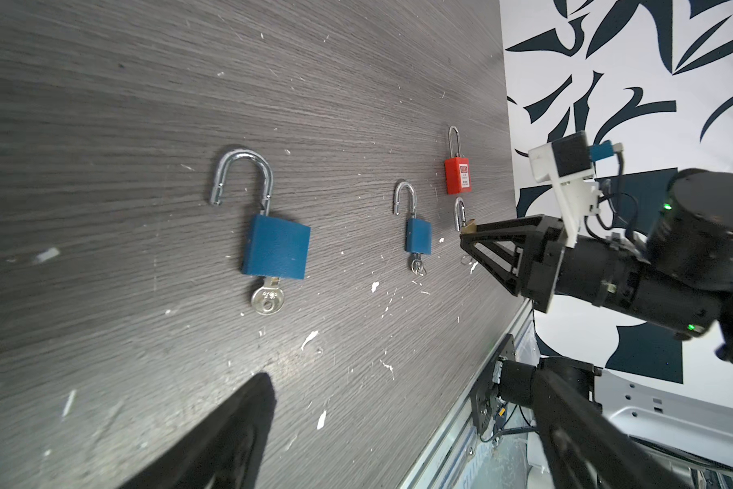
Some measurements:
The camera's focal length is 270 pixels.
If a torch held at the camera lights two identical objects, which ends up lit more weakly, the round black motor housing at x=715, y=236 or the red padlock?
The red padlock
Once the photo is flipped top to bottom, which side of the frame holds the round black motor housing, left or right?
Right
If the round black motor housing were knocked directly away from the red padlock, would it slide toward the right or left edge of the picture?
Right
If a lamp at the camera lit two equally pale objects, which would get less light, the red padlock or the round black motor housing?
The red padlock
